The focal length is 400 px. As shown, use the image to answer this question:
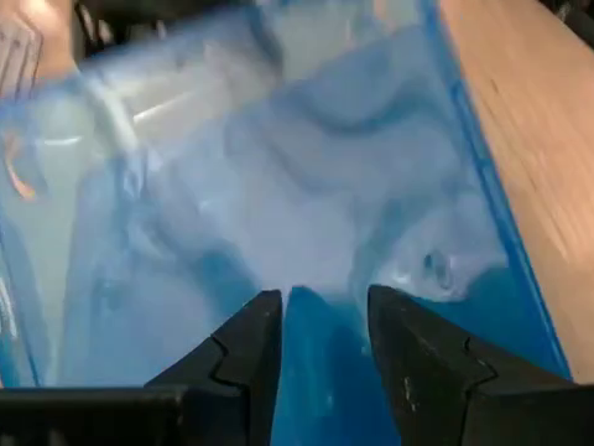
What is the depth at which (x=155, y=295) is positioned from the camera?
5.87 inches

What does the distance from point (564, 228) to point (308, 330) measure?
0.08 metres

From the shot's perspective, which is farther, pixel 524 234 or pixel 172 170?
pixel 172 170

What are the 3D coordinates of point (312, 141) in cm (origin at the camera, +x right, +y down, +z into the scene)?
(0.6, -3.1, 15.3)

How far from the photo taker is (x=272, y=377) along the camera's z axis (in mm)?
86

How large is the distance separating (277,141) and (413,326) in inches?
3.84

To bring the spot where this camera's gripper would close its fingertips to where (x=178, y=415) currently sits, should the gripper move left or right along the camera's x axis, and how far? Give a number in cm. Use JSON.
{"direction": "left", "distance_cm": 1.7}

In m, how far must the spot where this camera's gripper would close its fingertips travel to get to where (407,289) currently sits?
0.03

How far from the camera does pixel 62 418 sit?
0.04 meters

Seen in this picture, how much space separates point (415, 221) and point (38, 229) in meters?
0.15

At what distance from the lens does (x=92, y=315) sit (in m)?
0.15

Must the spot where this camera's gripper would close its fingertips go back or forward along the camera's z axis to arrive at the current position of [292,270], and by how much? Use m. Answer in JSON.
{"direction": "forward", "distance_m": 0.029}

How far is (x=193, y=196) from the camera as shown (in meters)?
0.16

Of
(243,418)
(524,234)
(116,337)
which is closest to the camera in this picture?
(243,418)

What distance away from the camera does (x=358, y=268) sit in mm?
133

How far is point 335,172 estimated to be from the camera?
146 mm

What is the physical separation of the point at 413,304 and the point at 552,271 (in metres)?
0.05

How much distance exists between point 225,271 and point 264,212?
0.03 metres

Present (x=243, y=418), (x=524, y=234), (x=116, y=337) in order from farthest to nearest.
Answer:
(x=116, y=337) > (x=524, y=234) > (x=243, y=418)

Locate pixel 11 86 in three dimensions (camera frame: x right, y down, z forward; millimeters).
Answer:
(-213, -102, 290)

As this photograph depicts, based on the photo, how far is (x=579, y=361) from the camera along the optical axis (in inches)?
4.01

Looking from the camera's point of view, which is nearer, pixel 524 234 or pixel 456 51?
pixel 524 234

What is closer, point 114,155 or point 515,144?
point 515,144

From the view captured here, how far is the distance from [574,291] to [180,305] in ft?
0.41

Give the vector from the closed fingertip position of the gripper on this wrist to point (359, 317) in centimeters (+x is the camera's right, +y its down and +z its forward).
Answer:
(1.3, 1.0, 1.7)

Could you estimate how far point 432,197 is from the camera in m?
0.13

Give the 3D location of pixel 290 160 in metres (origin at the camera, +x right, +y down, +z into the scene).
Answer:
(-0.003, -0.024, 0.153)
